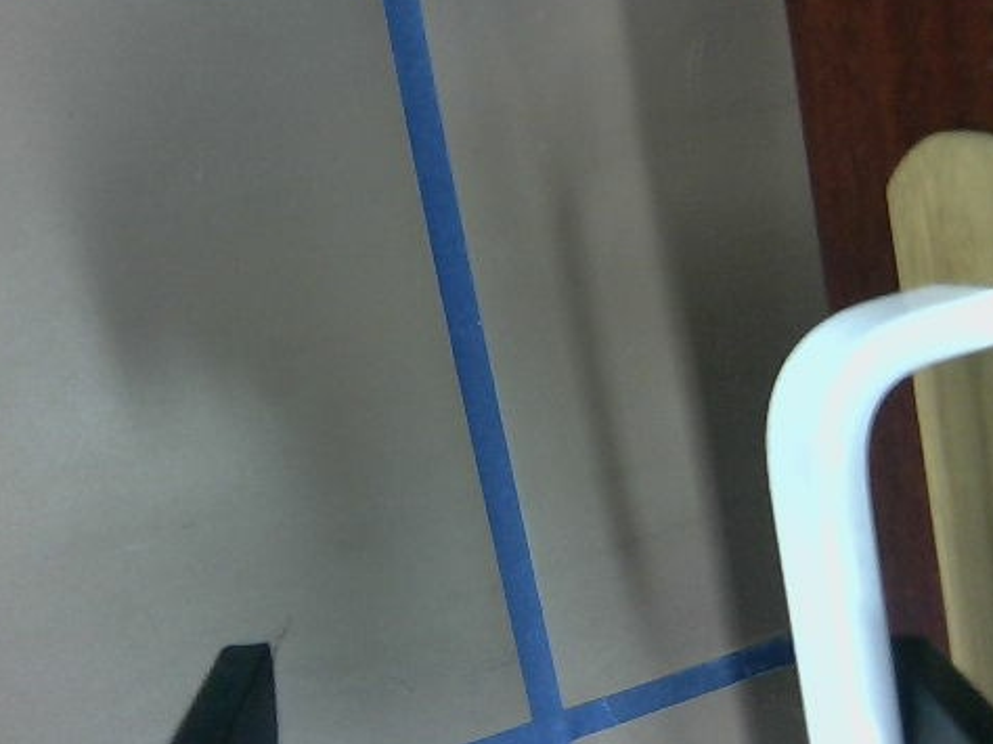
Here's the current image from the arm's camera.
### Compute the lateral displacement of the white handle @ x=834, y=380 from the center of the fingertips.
right 1.4 inches

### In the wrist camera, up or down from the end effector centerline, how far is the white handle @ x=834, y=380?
up 2.0 inches

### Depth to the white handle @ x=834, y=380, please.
5.2 inches

